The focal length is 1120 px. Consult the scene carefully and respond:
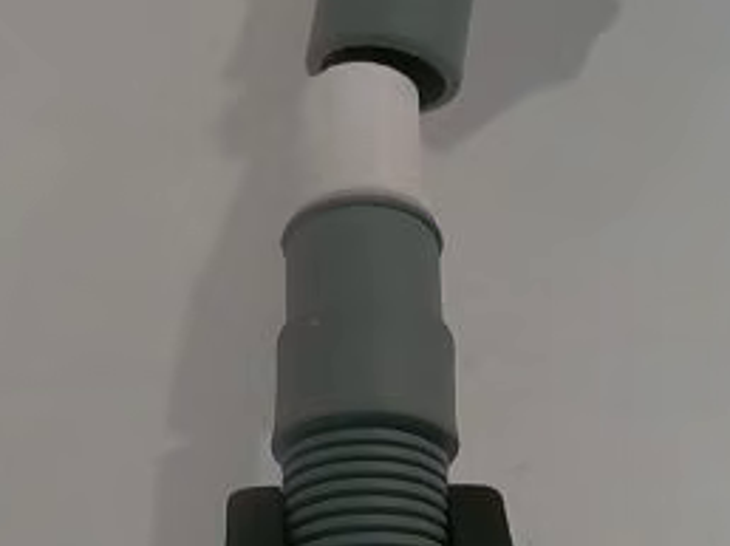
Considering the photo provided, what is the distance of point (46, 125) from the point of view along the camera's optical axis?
0.340m

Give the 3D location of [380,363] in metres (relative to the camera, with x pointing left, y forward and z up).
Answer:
(-0.002, 0.165, -0.014)

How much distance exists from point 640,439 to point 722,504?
0.025m

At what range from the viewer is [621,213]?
1.025ft

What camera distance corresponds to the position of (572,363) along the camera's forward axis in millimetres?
290

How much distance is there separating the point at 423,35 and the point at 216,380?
4.89 inches

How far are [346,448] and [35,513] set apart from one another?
5.39 inches

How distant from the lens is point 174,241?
31.5 centimetres

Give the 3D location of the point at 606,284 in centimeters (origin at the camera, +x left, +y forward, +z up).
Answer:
(-6.4, 30.1, -0.4)

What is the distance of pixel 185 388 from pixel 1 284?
6.5cm

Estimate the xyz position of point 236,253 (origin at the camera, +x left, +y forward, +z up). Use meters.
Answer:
(0.036, 0.312, 0.005)

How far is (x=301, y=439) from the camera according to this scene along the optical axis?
0.531 ft

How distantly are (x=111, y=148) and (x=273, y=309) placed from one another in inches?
3.03

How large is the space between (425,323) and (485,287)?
0.131m

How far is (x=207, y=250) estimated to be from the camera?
12.30 inches

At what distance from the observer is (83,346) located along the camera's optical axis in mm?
296

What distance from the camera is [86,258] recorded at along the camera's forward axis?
0.313 m

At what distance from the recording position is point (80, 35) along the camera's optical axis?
1.181 ft
